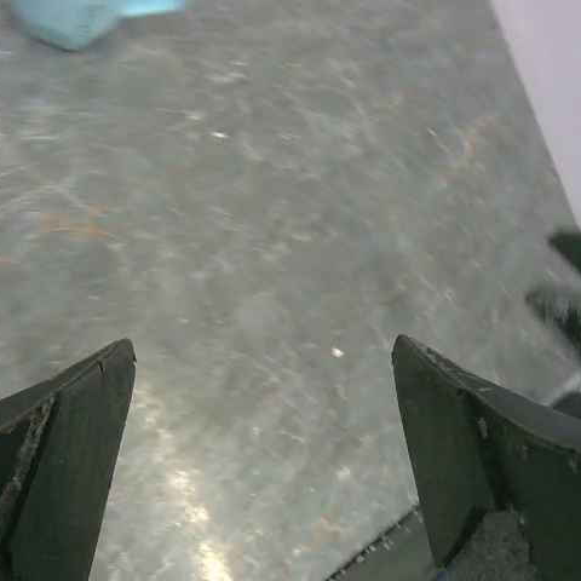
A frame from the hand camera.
What advance is still needed to bring the fingertips level with the light blue mug?
24.1 cm
How far sideways must you move the gripper to be aligned with the light blue mug?
12.7 cm left
